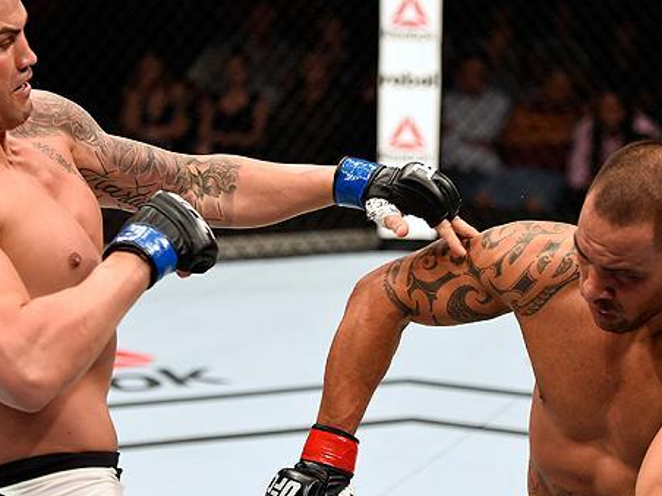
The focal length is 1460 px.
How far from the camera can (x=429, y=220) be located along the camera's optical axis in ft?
8.00

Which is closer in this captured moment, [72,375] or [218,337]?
[72,375]

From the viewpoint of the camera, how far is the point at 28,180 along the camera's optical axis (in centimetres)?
212

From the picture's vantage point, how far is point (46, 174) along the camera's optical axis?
2196 millimetres

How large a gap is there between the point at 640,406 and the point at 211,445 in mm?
1895

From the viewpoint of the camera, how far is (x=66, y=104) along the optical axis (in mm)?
2540

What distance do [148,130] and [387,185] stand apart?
419 cm

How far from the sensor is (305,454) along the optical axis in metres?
2.37

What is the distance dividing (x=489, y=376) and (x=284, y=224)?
2343 mm

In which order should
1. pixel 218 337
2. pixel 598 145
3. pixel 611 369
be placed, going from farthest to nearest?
pixel 598 145
pixel 218 337
pixel 611 369

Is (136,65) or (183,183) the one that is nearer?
(183,183)

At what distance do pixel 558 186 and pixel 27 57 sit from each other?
484 centimetres

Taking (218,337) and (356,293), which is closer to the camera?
(356,293)

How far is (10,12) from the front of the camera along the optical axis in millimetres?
2025

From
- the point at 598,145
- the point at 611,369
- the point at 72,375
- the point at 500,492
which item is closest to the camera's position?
the point at 72,375

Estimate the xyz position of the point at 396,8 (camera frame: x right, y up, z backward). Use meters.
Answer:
(0.26, 0.97, -5.87)

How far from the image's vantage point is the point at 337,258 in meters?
6.38

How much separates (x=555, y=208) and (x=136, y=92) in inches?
77.5

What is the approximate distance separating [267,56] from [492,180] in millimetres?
1227

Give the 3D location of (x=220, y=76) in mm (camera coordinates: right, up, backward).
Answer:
(-519, 805, -6813)

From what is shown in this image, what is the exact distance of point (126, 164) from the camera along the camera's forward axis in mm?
2652

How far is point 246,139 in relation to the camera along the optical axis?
21.9 feet

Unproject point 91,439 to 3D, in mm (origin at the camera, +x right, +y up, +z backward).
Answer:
(-346, -277, -2100)
